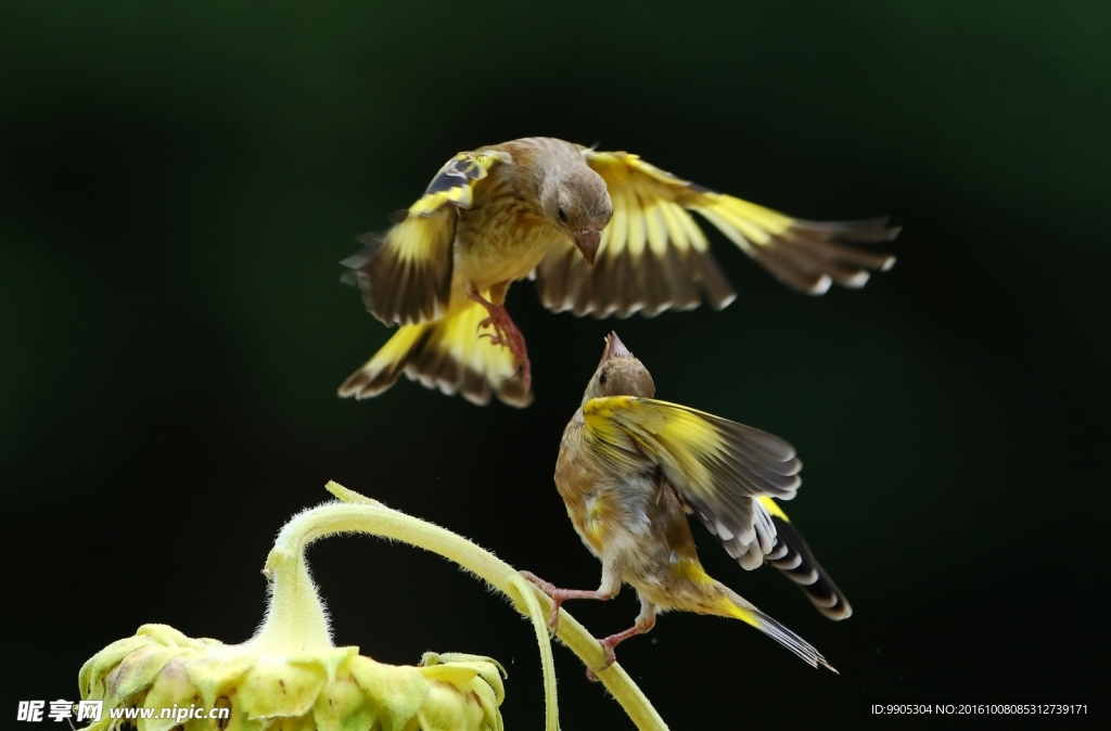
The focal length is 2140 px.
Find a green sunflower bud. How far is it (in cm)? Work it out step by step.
Position in the image: (283, 688)
Opposite edges: (80, 678), (503, 697)
Size in the image = sqrt((503 - 80)**2 + (697 - 678)**2) = 423 px
Actual size ~ 10.5 cm
Depth = focal length * actual size / size in the image = 2140 * 10.5 / 423 = 53.1 cm
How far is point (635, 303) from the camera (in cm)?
73.4
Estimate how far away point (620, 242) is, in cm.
77.8
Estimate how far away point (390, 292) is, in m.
0.64
